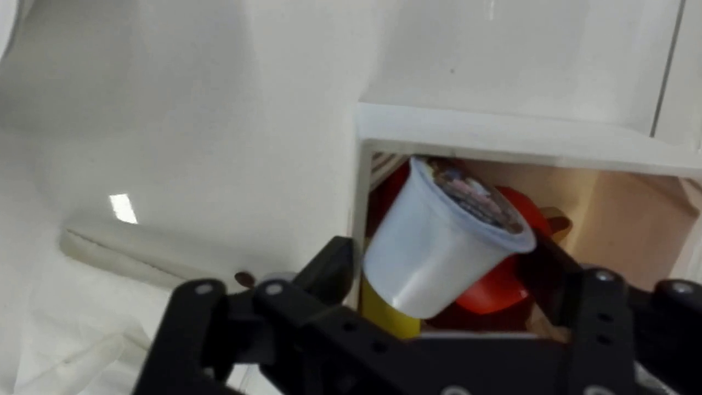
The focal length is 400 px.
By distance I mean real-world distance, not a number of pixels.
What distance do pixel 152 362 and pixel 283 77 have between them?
0.437 ft

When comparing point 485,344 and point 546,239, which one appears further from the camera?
point 546,239

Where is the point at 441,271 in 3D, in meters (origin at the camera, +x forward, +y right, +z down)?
(0.140, 0.031, 0.025)

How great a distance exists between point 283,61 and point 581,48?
0.442ft

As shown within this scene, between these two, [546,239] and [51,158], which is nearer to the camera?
[546,239]

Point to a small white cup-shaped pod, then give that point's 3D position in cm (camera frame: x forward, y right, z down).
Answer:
[439, 247], at (13.5, 2.9, 1.6)

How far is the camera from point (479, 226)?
0.129 metres

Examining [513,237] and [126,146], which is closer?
[513,237]

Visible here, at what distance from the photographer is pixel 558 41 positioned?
181 mm

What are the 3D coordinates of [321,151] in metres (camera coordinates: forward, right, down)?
(0.198, -0.016, -0.023)

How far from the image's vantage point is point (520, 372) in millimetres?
85

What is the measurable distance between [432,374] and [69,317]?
0.226 m

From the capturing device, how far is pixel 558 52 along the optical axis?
0.183 meters

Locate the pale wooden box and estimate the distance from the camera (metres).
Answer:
[493, 129], 0.171 metres

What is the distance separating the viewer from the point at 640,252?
0.169 meters

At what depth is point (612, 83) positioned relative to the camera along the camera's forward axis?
189 mm

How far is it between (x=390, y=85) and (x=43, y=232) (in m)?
0.195

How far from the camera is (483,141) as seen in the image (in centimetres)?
15.7

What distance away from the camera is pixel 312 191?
20.7cm
